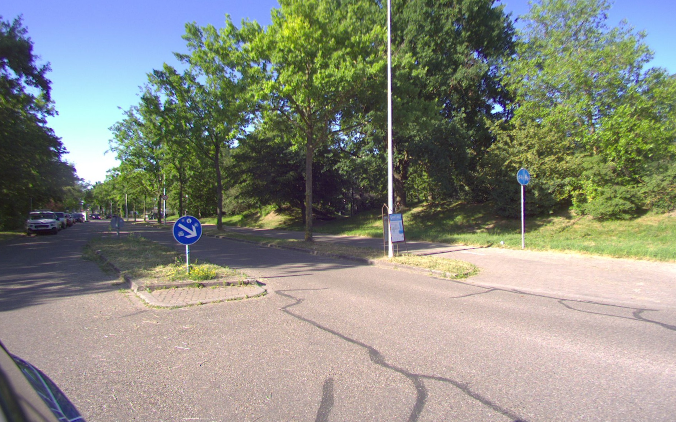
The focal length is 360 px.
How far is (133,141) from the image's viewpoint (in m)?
42.8

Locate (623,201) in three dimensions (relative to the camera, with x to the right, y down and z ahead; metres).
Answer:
(12.81, -0.43, 16.44)

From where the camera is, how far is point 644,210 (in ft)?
56.3

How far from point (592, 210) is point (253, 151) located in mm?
23575

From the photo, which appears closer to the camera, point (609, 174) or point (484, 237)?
point (484, 237)

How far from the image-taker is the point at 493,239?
47.4 ft

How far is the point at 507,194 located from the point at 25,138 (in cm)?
2852

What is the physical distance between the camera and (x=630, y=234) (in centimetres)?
1461

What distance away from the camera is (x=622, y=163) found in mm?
17989

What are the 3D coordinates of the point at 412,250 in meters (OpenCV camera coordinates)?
(2.67, 1.37, 12.96)

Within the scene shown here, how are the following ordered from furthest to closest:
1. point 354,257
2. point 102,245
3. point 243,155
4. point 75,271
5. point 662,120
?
point 243,155
point 662,120
point 102,245
point 354,257
point 75,271

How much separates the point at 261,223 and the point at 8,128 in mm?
18789

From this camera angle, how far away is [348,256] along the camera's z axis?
1214cm

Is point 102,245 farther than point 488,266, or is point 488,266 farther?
point 102,245

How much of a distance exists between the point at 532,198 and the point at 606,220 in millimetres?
3189

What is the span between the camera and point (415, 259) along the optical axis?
10.2 m

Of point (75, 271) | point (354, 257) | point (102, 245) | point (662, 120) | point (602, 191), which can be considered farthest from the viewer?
point (602, 191)

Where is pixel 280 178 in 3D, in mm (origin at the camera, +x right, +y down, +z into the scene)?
(-4132, -2271, 25639)

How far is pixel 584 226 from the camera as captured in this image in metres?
16.9

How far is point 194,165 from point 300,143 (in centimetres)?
2147

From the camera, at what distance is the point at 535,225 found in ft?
60.0

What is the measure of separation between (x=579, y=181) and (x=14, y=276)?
22303 mm

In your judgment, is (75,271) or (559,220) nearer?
(75,271)
